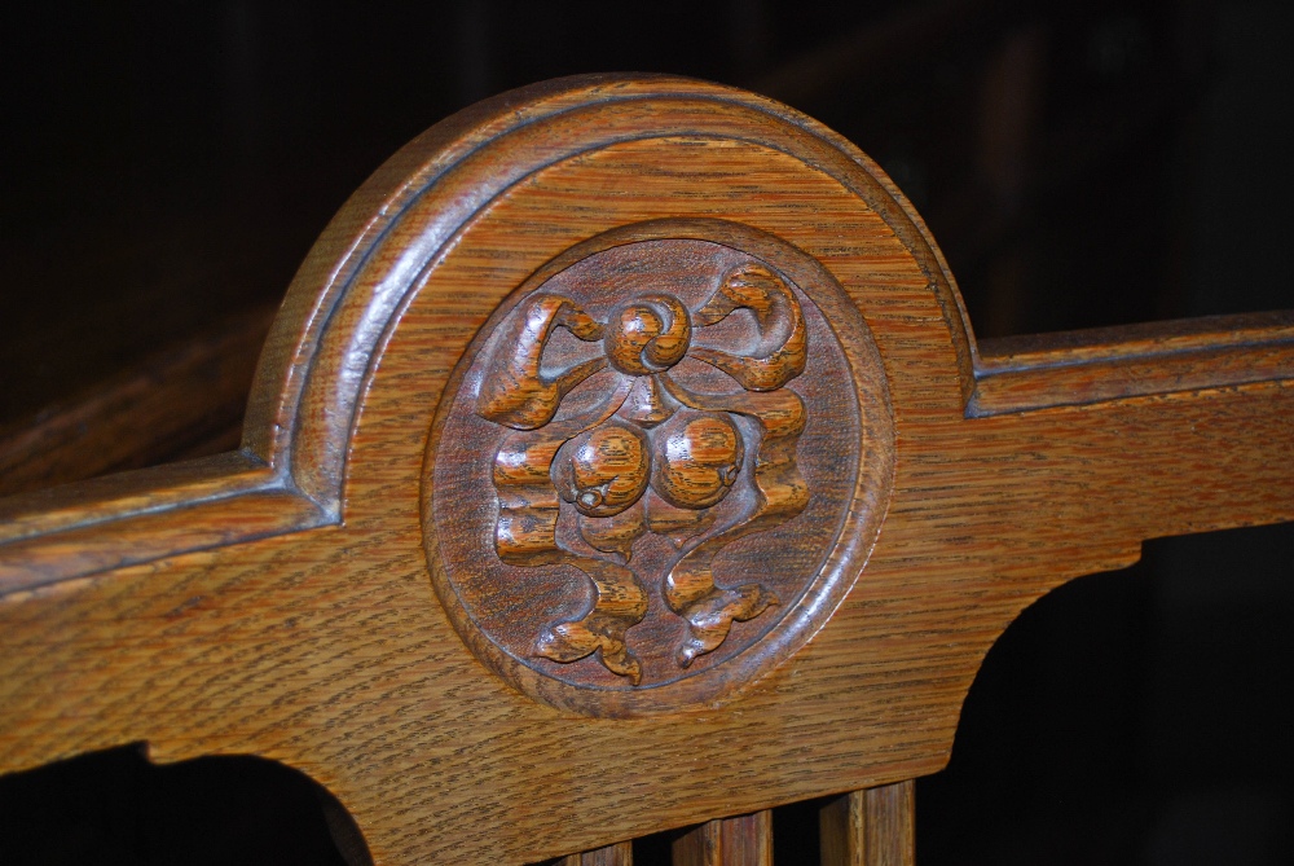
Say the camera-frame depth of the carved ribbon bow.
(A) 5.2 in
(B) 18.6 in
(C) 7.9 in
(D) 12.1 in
(B) 18.6 in
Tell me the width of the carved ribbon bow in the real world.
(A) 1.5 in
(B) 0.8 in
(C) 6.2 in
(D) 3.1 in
(D) 3.1 in
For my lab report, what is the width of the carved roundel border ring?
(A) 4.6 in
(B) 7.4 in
(A) 4.6 in
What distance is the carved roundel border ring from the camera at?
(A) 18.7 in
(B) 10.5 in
(A) 18.7 in
